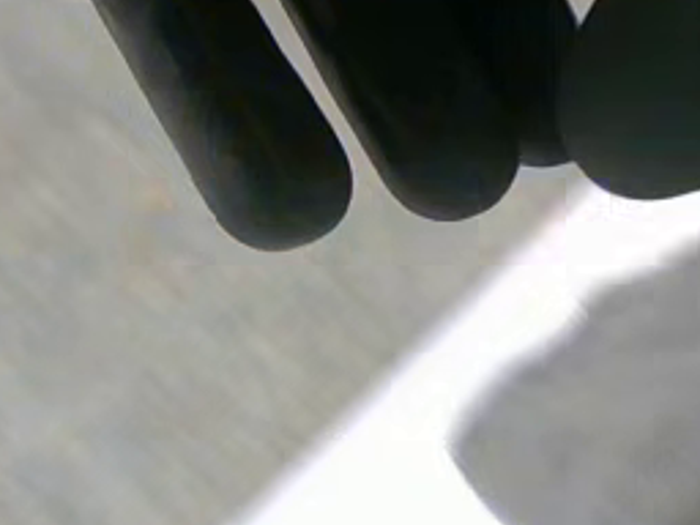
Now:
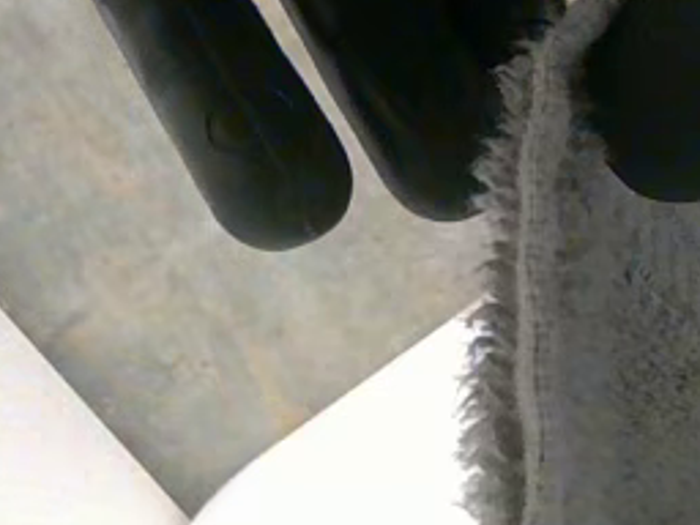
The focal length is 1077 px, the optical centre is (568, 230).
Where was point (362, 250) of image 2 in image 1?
[172, 438]
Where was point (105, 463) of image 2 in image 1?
out of view
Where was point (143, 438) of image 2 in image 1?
out of view
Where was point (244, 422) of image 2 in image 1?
out of view
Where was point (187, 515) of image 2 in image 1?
out of view
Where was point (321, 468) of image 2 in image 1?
out of view
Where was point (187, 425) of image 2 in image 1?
out of view
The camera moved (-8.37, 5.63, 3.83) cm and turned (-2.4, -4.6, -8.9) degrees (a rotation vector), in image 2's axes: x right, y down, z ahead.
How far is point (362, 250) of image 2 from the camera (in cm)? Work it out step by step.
Match in image 1: (172, 438)
Lens distortion: small
Corrected for the turn = (172, 438) rotated by (2.4, 4.6, 8.9) degrees = (246, 332)
Shift in x = 246 − 362 = -116 px
Pixels from centre = 246 − 568 = -322 px
Depth = (focal length × move right − pixels from centre × move ahead) ÷ shift = (1077 × (-8.37) − (-322) × 3.83) ÷ (-116) = (-9014.49 − (-1233.26)) ÷ (-116) = -7781.23 ÷ (-116) = 67.1 cm
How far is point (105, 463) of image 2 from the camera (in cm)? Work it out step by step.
Match in image 1: out of view, so can't triangulate
Estimated depth ≈ 63.1 cm
